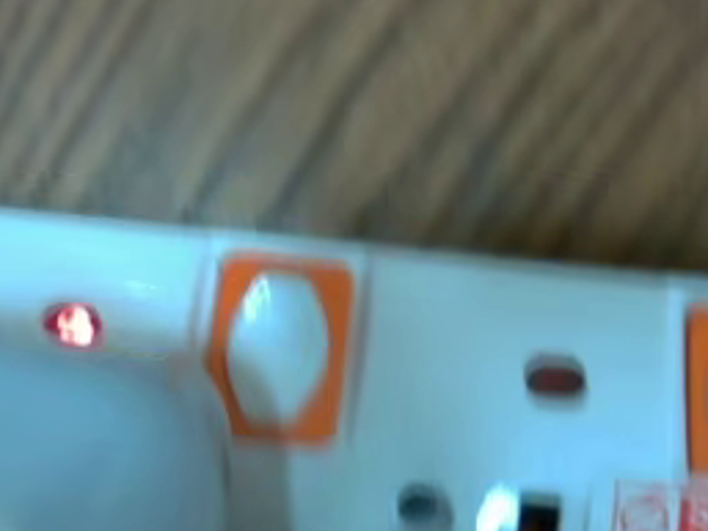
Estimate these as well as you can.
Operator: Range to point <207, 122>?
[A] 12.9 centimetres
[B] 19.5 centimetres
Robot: A
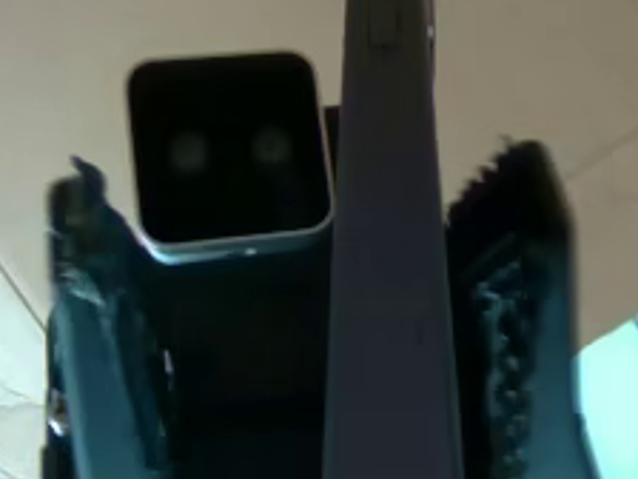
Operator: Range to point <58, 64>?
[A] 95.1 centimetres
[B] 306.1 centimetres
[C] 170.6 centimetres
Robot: A
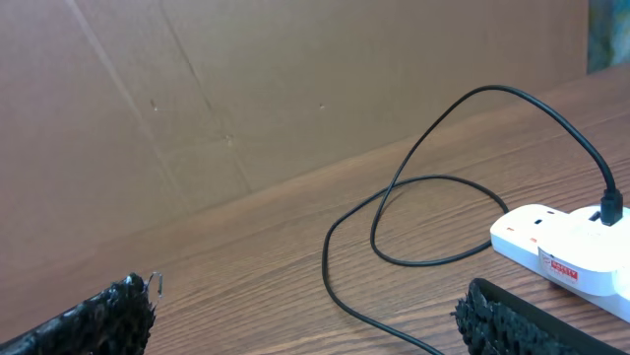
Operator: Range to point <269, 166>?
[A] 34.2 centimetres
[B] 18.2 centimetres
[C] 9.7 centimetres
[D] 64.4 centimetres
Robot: D
